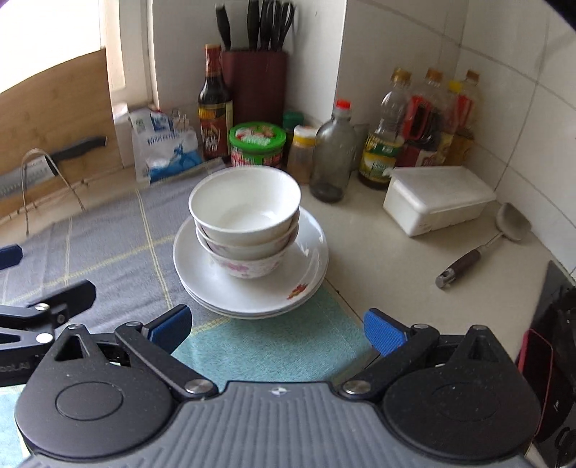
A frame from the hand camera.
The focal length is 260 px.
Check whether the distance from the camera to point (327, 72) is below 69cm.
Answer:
Yes
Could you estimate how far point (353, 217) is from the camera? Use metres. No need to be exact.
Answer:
0.40
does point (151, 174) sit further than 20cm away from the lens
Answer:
Yes
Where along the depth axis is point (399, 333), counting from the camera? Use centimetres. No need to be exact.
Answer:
9
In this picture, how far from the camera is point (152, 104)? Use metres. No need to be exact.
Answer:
0.53
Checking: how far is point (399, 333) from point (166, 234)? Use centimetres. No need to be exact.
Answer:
33
